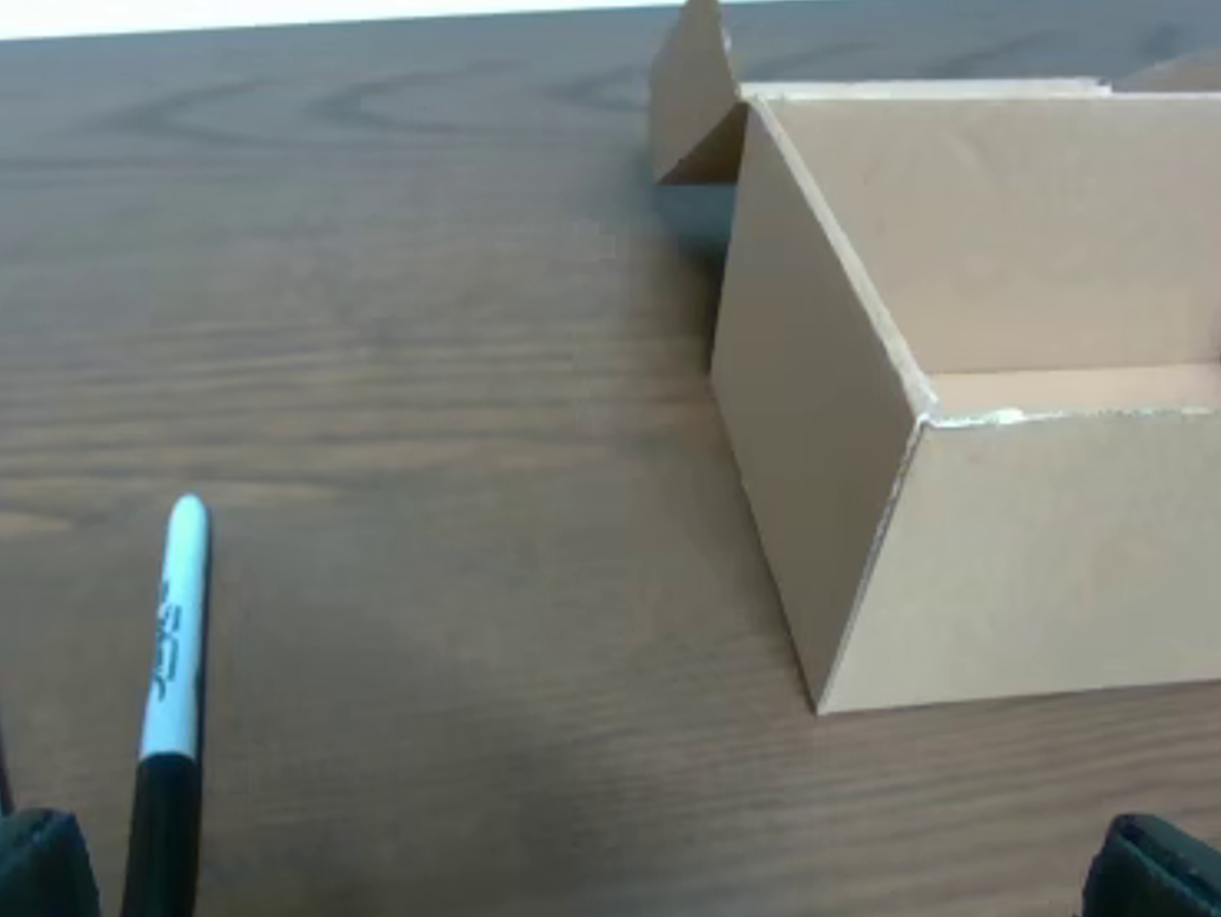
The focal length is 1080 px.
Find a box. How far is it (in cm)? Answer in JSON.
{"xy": [1173, 355], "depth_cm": 38.3}
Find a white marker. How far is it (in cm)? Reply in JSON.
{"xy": [170, 786], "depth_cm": 23.8}
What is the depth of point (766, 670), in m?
0.280
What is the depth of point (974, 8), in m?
0.622
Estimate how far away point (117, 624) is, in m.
0.281
